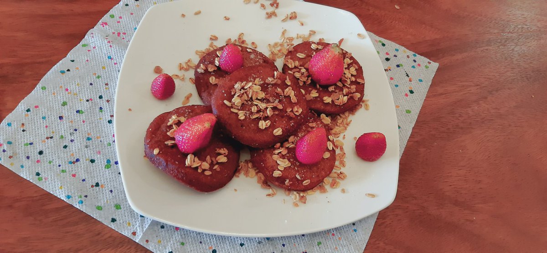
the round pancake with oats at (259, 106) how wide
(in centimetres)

8.5cm

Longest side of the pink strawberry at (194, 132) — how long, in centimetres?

4.0cm

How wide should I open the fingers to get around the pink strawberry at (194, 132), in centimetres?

2.7cm

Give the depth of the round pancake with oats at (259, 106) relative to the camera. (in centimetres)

43.7cm

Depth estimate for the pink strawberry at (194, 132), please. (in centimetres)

40.7cm

